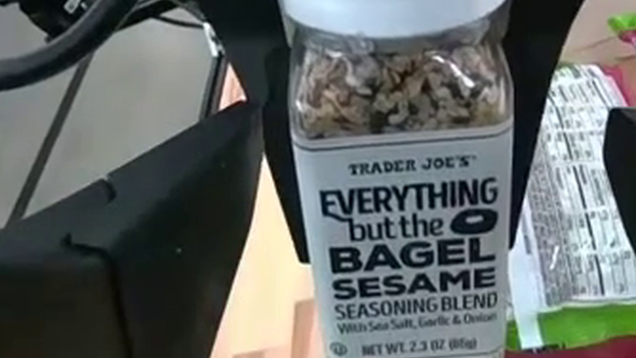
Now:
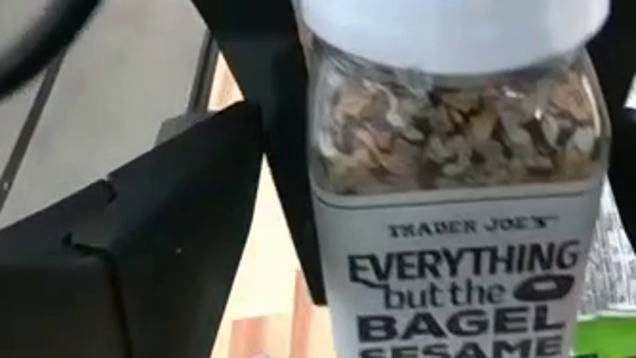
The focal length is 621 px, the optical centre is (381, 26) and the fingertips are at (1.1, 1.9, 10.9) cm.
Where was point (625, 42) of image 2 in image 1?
[541, 38]
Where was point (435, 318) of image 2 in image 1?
[390, 250]
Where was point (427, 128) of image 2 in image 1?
[374, 86]
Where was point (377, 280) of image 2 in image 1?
[343, 214]
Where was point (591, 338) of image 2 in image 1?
[558, 329]
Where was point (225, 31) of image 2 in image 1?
[230, 35]
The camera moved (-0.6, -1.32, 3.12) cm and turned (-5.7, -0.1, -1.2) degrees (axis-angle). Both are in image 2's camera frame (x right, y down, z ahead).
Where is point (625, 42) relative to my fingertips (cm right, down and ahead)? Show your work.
Match in image 1: (541, 38)
Lens distortion: small
Without the rotation = (541, 38) rotated by (5.7, 0.1, 1.2) degrees = (543, -21)
Parallax in x = 543 - 625 = -82 px
Pixels from centre = 543 - 381 = 162 px
Depth = (focal length * move right - pixels from centre * move ahead) / parallax = (621 * (-0.6) - 162 * 3.12) / (-82) = (-372.6 - 505.44) / (-82) = -878.04 / (-82) = 10.7 cm
Right of the camera = (x - centre x) * depth / focal length = (625 - 381) * 10.7 / 621 = 4.2 cm
Down from the camera = (y - centre y) * depth / focal length = (42 - 26) * 10.7 / 621 = 0.3 cm
Offset = (right, down, depth) - fingertips = (4.2, 0.3, 10.7) - (1.1, 1.9, 10.9) = (3.1, -1.6, -0.2) cm
Is that point where the fingertips would close? maybe
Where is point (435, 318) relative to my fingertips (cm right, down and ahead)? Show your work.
Match in image 1: (390, 250)
Lens distortion: small
Without the rotation = (390, 250) rotated by (5.7, 0.1, 1.2) degrees = (387, 183)
Parallax in y = 183 - 318 = -135 px
Pixels from centre = 183 - 26 = 157 px
Depth = (focal length * move down - pixels from centre * move ahead) / parallax = (621 * (-1.32) - 157 * 3.12) / (-135) = (-819.72 - 489.84) / (-135) = -1309.56 / (-135) = 9.7 cm
Right of the camera = (x - centre x) * depth / focal length = (435 - 381) * 9.7 / 621 = 0.8 cm
Down from the camera = (y - centre y) * depth / focal length = (318 - 26) * 9.7 / 621 = 4.6 cm
Offset = (right, down, depth) - fingertips = (0.8, 4.6, 9.7) - (1.1, 1.9, 10.9) = (-0.3, 2.7, -1.2) cm
Is that point where the fingertips would close? no
